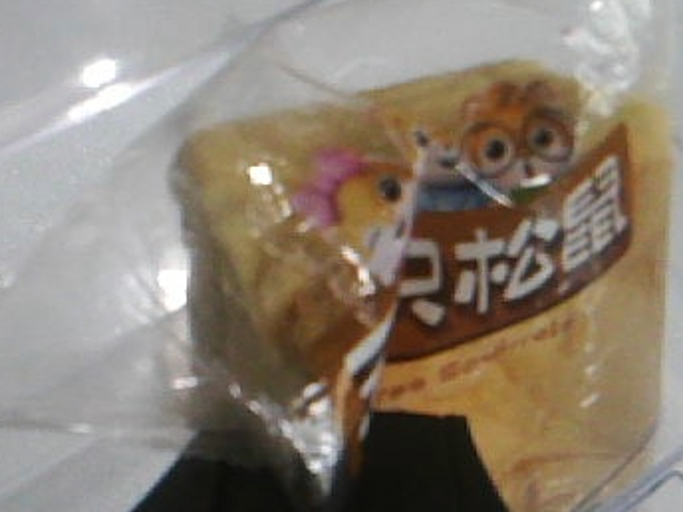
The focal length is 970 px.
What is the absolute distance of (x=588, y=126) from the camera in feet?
0.458

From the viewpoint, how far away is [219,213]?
0.114 m

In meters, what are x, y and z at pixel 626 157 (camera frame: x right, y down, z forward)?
(0.042, -0.015, 0.144)

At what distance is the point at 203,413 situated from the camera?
0.108 m

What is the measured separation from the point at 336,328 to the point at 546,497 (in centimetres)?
7.0

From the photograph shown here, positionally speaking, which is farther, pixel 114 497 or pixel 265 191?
pixel 114 497

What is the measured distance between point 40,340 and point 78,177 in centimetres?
6.4

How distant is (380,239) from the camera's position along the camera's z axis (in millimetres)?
113

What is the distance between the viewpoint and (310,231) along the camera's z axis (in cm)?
11.0

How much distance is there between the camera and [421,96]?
13.5 cm

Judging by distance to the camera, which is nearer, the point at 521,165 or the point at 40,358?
the point at 521,165

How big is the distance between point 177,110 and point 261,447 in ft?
0.908

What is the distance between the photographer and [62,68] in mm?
370

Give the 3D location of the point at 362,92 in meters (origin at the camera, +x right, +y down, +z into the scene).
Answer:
(0.003, -0.022, 0.133)

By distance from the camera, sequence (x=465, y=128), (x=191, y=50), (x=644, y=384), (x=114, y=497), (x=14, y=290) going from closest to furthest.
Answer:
(x=465, y=128) < (x=644, y=384) < (x=114, y=497) < (x=14, y=290) < (x=191, y=50)

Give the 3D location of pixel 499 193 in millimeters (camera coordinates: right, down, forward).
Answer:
(21, -8, 131)

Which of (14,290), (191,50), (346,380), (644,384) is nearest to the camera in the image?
(346,380)

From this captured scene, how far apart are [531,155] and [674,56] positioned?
0.981ft

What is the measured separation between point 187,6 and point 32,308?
143 millimetres

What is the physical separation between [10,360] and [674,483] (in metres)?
0.215

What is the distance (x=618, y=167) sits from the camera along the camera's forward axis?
0.471 feet

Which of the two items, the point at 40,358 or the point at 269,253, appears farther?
the point at 40,358

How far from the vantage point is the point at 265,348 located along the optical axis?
0.105 m
